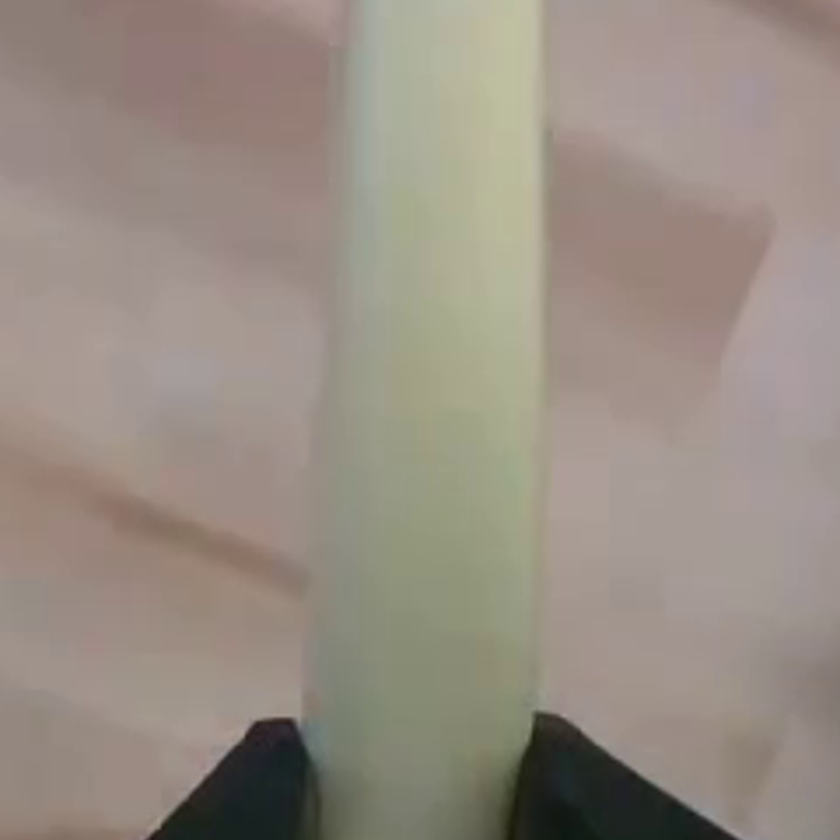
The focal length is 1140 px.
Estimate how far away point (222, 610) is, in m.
0.22
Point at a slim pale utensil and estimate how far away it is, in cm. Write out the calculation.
Location: (435, 421)
Edges: (317, 425), (541, 432)
Span in the image = √((541 - 317)² + (432 - 425)²) = 224 px
True span ≈ 1.9 cm
Distance from the camera = focal length · true span / span in the image = 1140 · 1.9 / 224 = 9.7 cm
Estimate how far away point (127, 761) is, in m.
0.23
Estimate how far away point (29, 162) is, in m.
0.20
